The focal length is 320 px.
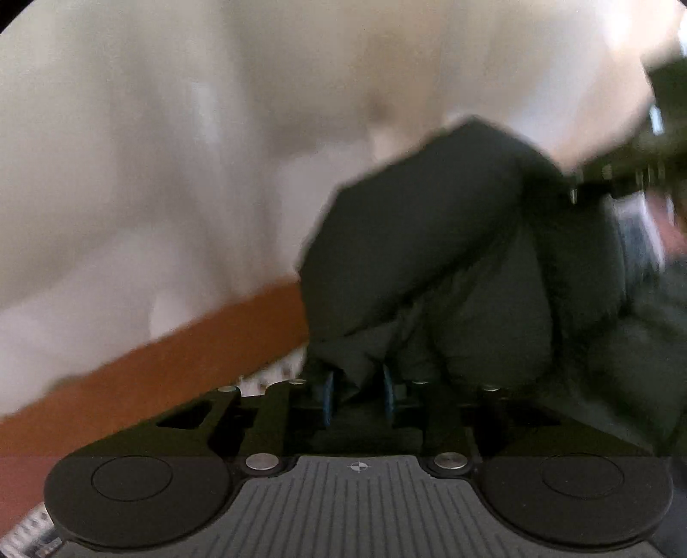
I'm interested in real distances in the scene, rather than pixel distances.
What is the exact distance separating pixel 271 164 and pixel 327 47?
8.9cm

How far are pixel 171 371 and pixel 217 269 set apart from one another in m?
0.11

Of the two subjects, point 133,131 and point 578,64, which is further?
point 578,64

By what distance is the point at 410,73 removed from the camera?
191 mm

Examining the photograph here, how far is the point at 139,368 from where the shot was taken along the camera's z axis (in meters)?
0.26

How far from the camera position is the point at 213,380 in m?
0.27

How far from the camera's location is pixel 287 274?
0.31 m

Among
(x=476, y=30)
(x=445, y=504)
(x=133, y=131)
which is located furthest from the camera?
(x=476, y=30)

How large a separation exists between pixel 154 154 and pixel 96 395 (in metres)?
0.25

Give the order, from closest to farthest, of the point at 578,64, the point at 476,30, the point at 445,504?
the point at 445,504 → the point at 476,30 → the point at 578,64

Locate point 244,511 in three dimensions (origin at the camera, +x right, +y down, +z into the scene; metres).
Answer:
(-0.019, 0.040, 0.046)

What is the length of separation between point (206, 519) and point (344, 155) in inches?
9.38

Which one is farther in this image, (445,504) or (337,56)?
(337,56)

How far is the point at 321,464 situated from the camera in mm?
60

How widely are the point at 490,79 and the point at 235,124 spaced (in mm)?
229

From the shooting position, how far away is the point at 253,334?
297 millimetres

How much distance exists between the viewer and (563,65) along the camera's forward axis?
25.1 centimetres

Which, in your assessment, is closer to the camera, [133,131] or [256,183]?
[133,131]

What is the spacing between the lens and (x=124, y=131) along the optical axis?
0.12 meters

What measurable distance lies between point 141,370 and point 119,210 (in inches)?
6.81

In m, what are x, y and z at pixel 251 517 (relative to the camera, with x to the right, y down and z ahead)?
(-0.018, 0.041, 0.045)

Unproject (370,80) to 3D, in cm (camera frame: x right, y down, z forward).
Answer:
(1.5, -14.4, 18.5)

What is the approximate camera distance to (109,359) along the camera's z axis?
25.1 cm
